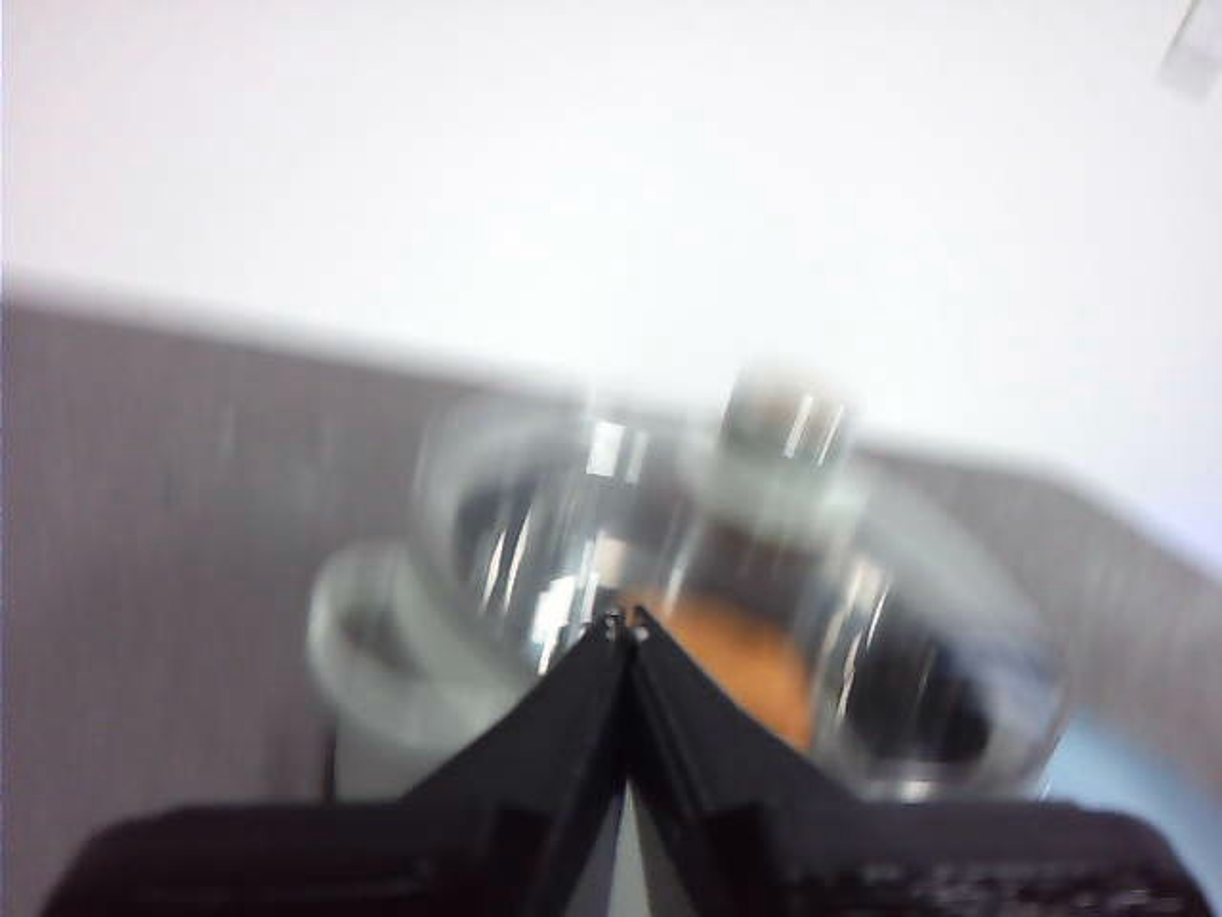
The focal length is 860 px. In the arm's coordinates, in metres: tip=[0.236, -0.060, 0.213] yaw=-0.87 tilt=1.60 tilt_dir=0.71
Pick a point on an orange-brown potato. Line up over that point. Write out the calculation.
Orange-brown potato: pixel (745, 652)
Spot straight below the gripper: below the picture
Offset right in the picture ≈ 0.085 m
Offset up in the picture ≈ 0.203 m
Picture right, in the arm's axes = (cos(yaw), sin(yaw)) = (cos(-0.87), sin(-0.87)) = (0.645, -0.764)
Picture up, in the arm's axes = (-sin(yaw), cos(yaw)) = (0.764, 0.645)
Move = offset right · picture right + offset up · picture up = 0.085 · (0.645, -0.764) + 0.203 · (0.764, 0.645) = (0.210, 0.066) m
Goal = tip + move = (0.236, -0.060) + (0.210, 0.066) = (0.446, 0.006) m
Distance to move = √(0.210² + 0.066²) = 0.220 m
Lined up to begin with (within 0.02 m)? 0.220 ≥ 0.02, so no
